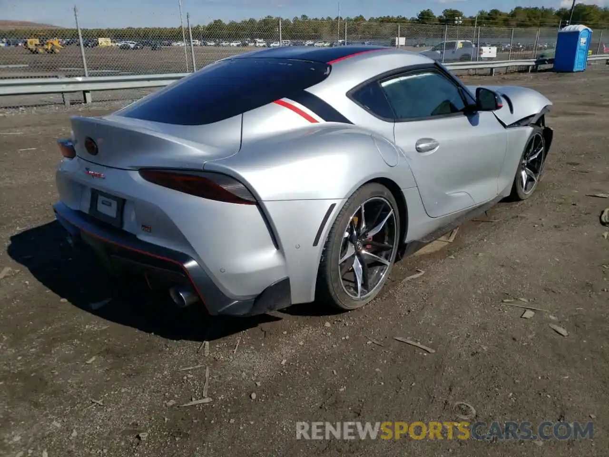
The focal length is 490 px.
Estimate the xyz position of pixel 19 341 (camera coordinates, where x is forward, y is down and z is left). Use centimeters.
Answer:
(283, 65, 165)

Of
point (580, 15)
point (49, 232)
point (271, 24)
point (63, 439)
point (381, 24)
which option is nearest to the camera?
point (63, 439)

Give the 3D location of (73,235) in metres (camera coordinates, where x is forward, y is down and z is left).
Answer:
(2.90, 0.04, 1.37)

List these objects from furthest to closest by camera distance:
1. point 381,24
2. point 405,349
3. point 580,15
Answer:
point 580,15 > point 381,24 > point 405,349

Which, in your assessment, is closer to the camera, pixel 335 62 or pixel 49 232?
pixel 335 62

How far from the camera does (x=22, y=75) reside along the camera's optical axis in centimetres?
1255

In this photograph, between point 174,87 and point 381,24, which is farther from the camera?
point 381,24

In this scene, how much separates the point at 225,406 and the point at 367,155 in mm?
1567

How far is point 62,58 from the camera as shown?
43.1ft

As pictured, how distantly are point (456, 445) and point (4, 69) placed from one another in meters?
14.6

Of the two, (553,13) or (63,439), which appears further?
(553,13)

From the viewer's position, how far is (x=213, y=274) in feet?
7.89

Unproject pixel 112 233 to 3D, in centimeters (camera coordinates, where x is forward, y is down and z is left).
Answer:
(264, 3, 103)

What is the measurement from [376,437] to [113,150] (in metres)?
1.96

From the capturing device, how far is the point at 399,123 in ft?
10.6

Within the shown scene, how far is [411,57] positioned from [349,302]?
188 cm

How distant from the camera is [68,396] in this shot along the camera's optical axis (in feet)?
7.86

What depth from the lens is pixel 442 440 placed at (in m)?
2.13

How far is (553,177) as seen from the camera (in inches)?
234

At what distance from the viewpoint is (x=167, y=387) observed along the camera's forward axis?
8.09 feet

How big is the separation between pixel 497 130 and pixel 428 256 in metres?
1.23

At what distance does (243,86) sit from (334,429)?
6.65 ft

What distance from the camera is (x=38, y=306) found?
3.18m
